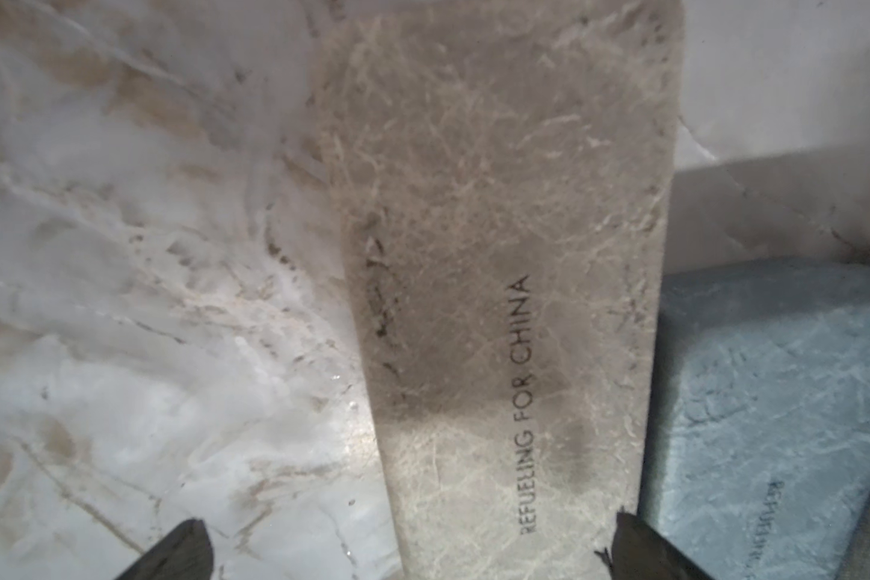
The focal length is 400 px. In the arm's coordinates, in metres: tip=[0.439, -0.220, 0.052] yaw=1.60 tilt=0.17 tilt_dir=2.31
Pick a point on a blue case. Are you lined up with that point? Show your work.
Blue case: pixel (777, 432)
Going straight down, the gripper lands at: (409, 534)
Gap right in the image ~ 0.089 m
Gap up in the image ~ 0.020 m
Image right, in the arm's axes = (cos(yaw), sin(yaw)) = (cos(1.60), sin(1.60)) = (-0.029, 1.000)
Image up, in the arm's axes = (-sin(yaw), cos(yaw)) = (-1.000, -0.029)
Move = gap right * image right + gap up * image up = 0.089 * (-0.029, 1.000) + 0.020 * (-1.000, -0.029) = (-0.023, 0.088) m
New position = tip + move = (0.439, -0.220) + (-0.023, 0.088) = (0.416, -0.132) m
Length of the move = sqrt((-0.023)**2 + 0.088**2) = 0.091 m
Lined up (within 0.02 m)? 0.091 >= 0.02, so no
